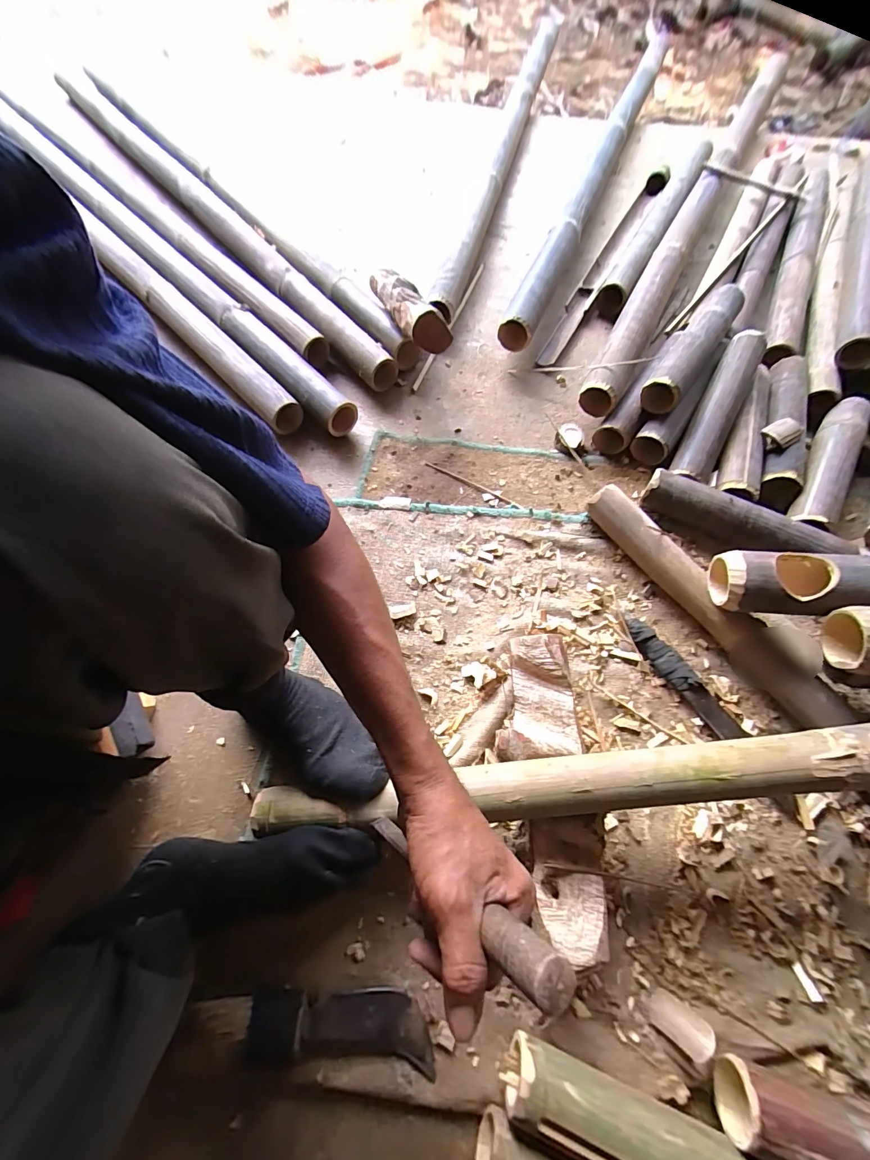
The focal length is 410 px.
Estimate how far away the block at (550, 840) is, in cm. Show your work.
Edges: (516, 637), (590, 970)
Physical size ≈ 38.8 cm
Apparent size = √((590 - 516)² + (970 - 637)²) = 341 px
Distance from the camera = focal length × physical size / apparent size = 410 × 38.8 / 341 = 46.7 cm
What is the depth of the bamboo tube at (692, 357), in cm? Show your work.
Edges: (736, 285), (647, 414)
Physical size ≈ 25.3 cm
Apparent size = √((736 - 647)² + (414 - 285)²) = 157 px
Distance from the camera = focal length × physical size / apparent size = 410 × 25.3 / 157 = 66.1 cm
